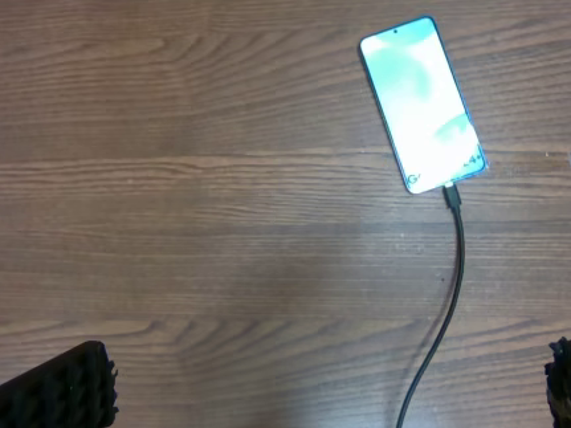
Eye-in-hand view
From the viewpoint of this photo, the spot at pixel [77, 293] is four hundred forty-six millimetres away.
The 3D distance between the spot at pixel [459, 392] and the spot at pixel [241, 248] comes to two hundred forty-three millimetres.
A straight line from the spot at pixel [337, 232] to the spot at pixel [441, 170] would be one hundred thirteen millimetres long.
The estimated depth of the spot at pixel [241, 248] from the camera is four hundred twenty-one millimetres.
